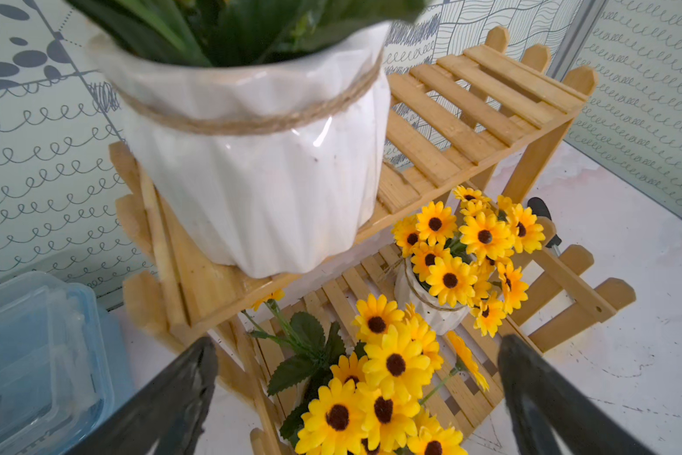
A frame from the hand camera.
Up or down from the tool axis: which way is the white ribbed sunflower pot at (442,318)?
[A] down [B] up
A
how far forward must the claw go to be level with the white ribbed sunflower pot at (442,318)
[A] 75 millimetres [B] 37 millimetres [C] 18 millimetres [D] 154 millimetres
D
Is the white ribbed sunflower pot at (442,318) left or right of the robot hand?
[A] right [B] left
A
